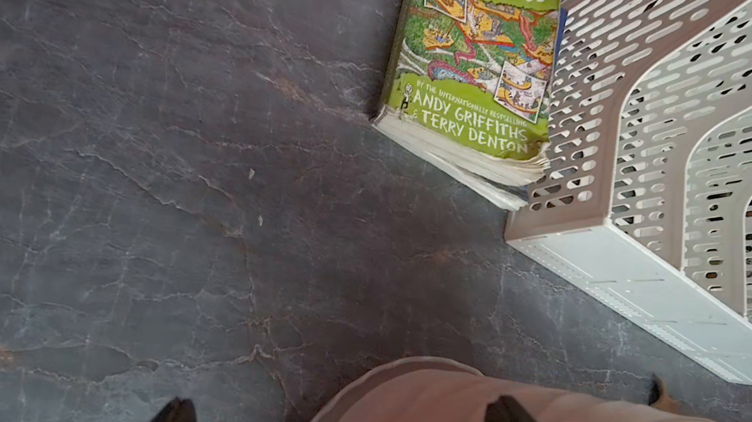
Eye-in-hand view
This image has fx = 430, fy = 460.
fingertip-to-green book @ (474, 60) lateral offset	4.1 inches to the right
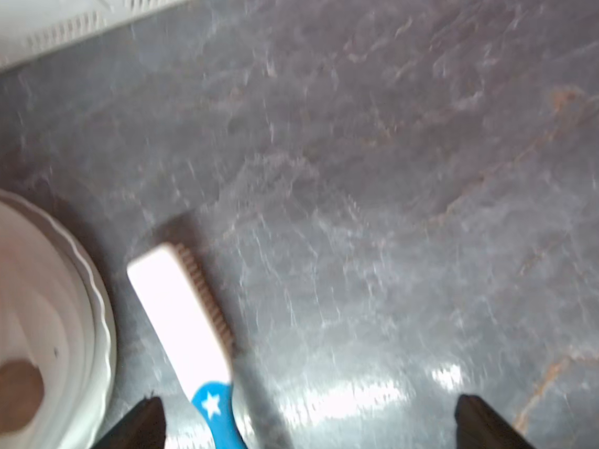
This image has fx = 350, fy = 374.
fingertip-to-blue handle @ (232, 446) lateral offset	1.7 inches to the left
